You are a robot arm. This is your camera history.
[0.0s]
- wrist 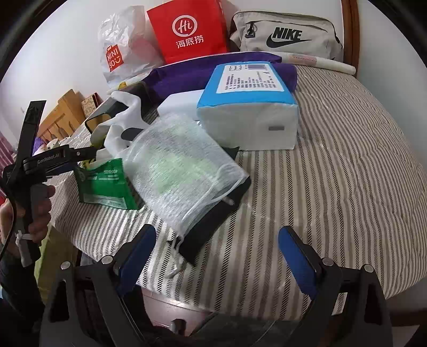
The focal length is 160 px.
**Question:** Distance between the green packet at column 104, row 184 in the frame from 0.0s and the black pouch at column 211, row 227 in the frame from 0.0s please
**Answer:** 12.5 cm

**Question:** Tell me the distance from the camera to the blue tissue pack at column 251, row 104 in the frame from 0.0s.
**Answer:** Roughly 12.2 cm.

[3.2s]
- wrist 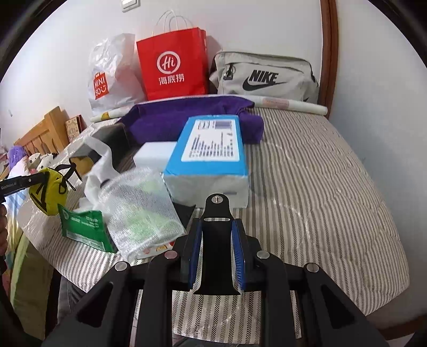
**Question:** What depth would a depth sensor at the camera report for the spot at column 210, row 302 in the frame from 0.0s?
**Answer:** Estimated at 9.5 cm.

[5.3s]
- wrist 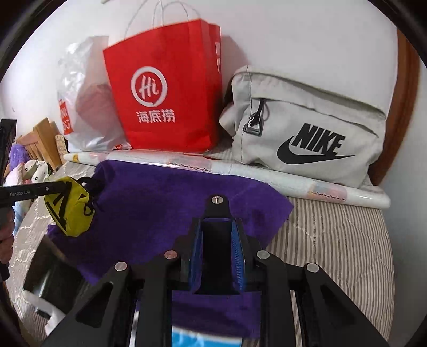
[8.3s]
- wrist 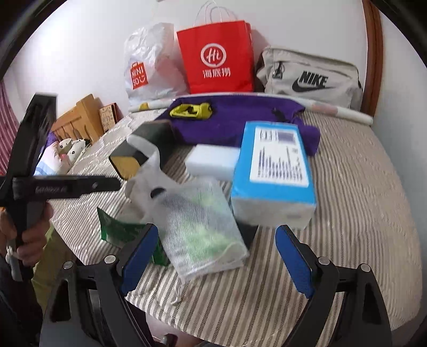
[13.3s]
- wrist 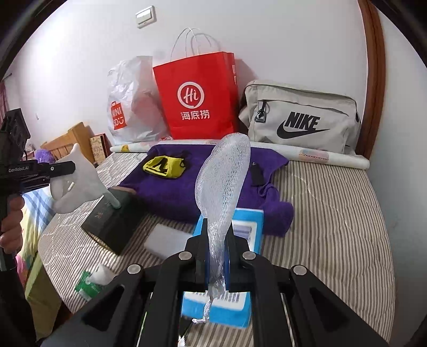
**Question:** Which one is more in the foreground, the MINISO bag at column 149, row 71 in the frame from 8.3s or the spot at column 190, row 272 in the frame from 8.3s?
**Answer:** Pretty sure it's the spot at column 190, row 272 in the frame from 8.3s.

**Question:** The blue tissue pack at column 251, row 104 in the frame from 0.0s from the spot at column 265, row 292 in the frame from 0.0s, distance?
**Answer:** ~14.4 cm

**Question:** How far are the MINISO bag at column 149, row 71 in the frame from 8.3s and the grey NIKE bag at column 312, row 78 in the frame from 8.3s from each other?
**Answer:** The distance is about 52.2 cm.

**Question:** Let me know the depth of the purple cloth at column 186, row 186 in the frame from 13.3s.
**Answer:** The camera is 36.2 cm from the purple cloth at column 186, row 186 in the frame from 13.3s.

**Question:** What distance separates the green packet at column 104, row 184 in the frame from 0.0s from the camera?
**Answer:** Roughly 15.0 cm from the viewpoint.

